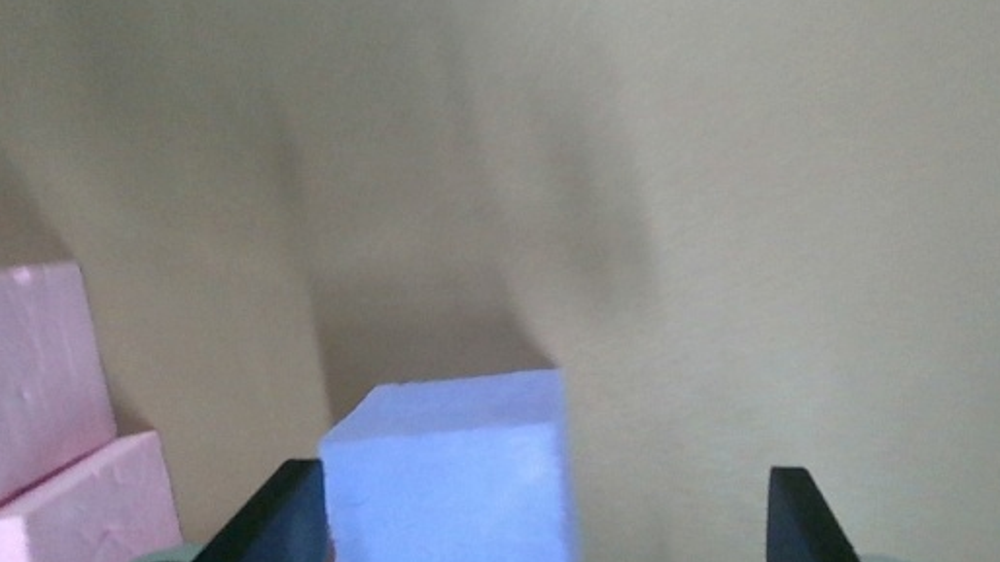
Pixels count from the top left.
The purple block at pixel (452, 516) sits 2cm from the gripper's fingertips.
